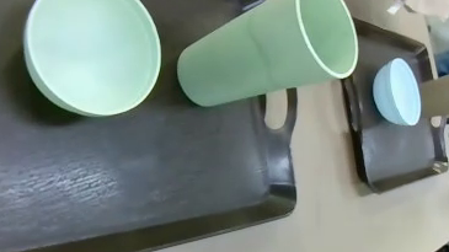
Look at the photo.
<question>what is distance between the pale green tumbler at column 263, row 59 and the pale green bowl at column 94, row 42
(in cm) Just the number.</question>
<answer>14.6</answer>
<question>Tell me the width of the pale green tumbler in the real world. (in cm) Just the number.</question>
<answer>7.5</answer>
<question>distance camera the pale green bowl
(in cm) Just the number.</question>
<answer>35.8</answer>
